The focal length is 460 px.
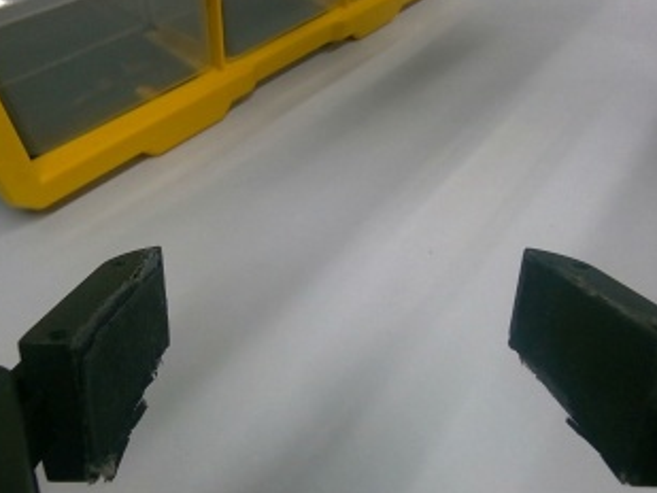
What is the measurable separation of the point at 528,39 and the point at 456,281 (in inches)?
10.31

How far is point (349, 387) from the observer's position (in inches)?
7.30

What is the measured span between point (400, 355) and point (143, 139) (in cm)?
16.8

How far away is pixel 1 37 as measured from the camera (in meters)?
0.162

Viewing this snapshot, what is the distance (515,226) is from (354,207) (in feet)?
0.282

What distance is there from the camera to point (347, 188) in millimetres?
254

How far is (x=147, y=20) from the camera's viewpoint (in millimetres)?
212

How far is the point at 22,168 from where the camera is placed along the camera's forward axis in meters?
0.193

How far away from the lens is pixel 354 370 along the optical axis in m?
0.190

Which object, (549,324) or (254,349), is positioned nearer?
(549,324)

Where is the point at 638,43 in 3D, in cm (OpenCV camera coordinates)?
(25.5, -16.8, 39.3)

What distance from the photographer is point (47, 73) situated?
0.186 metres

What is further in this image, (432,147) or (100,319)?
(432,147)

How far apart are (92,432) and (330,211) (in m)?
0.185

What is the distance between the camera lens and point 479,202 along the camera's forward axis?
0.846 feet

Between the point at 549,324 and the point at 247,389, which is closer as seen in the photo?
the point at 549,324

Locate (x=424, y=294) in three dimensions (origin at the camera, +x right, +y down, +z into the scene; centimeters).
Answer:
(4.4, 2.2, 21.7)

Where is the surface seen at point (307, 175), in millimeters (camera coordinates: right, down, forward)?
(-12, -40, 257)

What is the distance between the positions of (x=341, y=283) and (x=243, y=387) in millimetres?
65

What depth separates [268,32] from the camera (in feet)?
0.938

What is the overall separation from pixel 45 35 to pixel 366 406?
0.195m

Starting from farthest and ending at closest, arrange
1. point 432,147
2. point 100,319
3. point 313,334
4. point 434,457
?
1. point 432,147
2. point 313,334
3. point 434,457
4. point 100,319

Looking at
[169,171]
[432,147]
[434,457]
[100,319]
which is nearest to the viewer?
[100,319]
